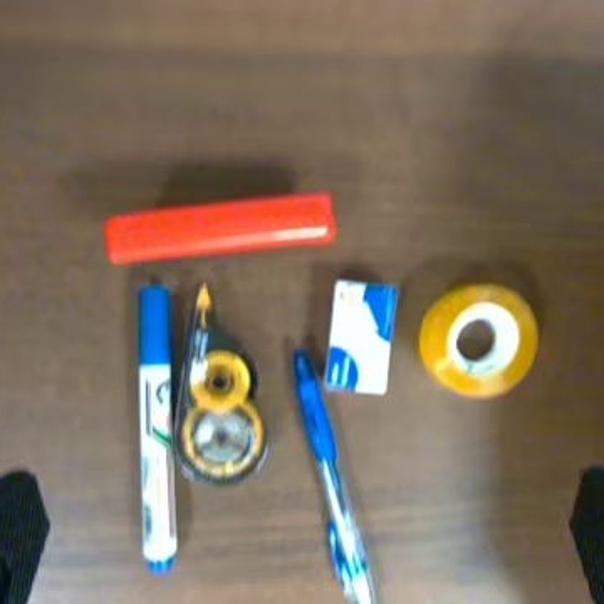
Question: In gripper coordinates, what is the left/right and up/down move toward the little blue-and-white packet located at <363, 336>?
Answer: Right by 2.4 cm, then down by 6.2 cm

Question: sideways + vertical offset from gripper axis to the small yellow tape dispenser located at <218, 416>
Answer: Left by 4.8 cm, then down by 9.7 cm

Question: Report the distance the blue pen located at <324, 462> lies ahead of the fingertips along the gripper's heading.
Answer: 14.3 cm

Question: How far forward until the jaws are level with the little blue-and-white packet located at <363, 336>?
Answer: 16.5 cm

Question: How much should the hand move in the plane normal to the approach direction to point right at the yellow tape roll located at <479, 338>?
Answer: Right by 8.7 cm, then down by 7.2 cm

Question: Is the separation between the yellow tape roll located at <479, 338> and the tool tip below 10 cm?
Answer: No

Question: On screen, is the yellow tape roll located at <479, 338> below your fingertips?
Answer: No

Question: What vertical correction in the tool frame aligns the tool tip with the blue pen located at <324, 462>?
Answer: Down by 12.2 cm

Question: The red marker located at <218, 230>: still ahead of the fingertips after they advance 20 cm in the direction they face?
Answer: No

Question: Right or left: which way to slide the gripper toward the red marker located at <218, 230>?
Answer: Left

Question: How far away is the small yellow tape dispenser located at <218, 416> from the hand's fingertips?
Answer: 18.1 cm

